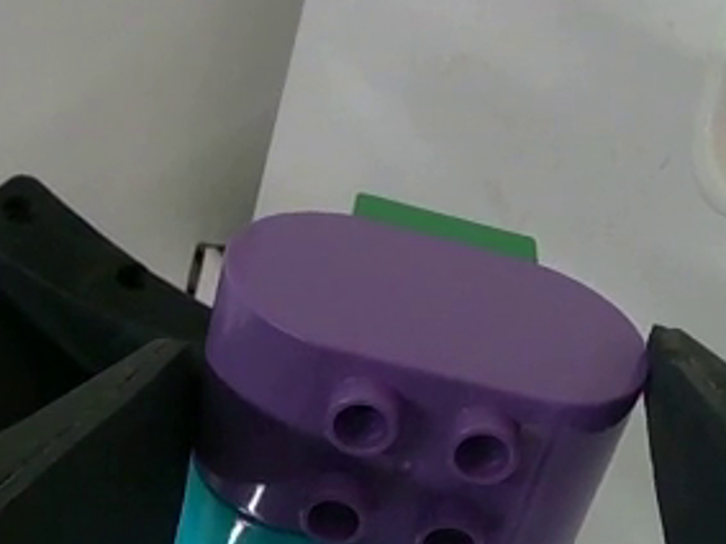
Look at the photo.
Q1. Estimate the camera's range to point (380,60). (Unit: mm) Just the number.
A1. 515

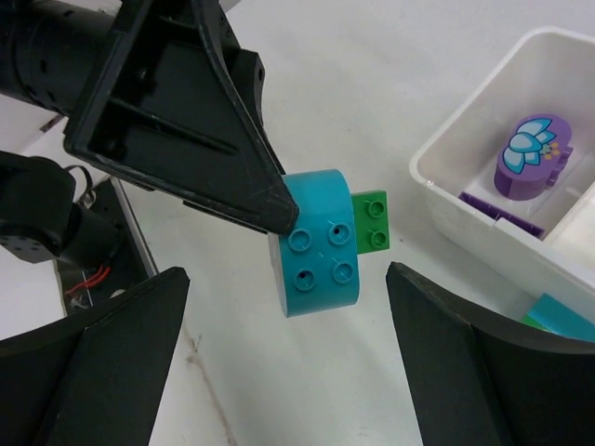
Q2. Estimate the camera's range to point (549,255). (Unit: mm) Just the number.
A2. 190

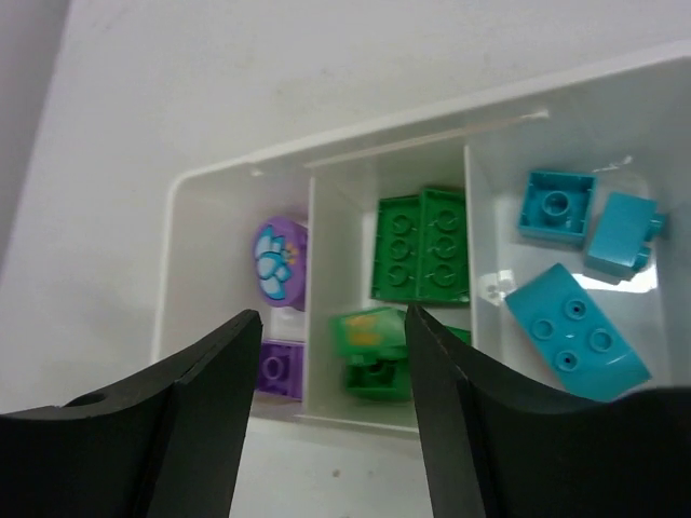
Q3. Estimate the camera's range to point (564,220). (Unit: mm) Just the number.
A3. 212

